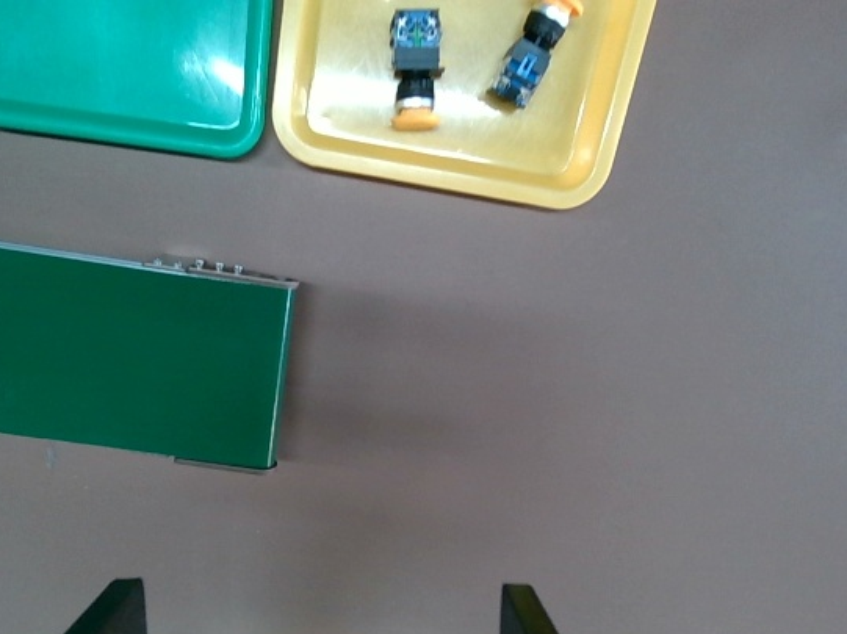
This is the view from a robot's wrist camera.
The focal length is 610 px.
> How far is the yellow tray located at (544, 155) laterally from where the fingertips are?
About 15.7 centimeters right.
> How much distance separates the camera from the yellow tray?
Close to 49.1 centimeters.
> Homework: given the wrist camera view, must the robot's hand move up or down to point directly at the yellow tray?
The gripper should go up.
